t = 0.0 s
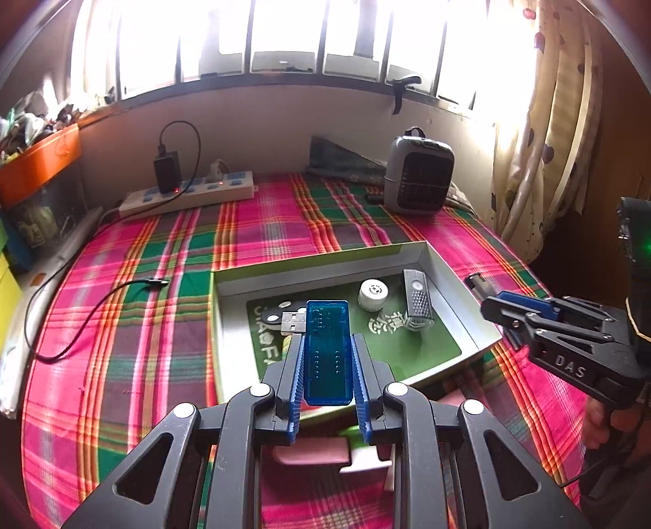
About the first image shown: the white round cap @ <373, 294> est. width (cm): 2.7
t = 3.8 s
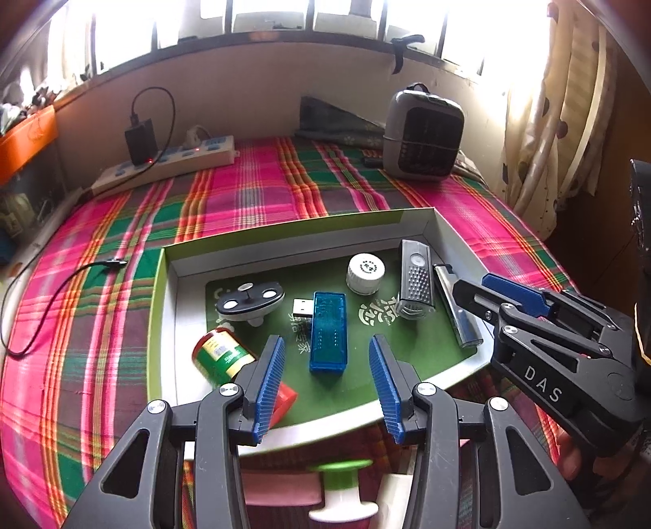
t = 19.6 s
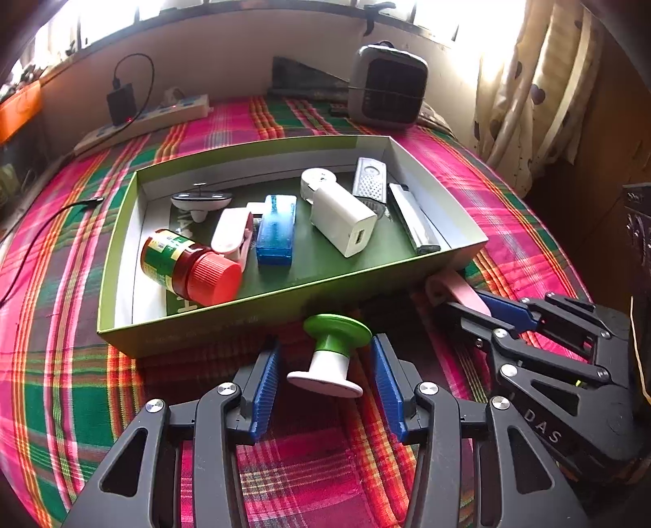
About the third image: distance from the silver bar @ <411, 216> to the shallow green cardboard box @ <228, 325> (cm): 15.7
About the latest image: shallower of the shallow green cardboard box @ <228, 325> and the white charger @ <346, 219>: shallow green cardboard box
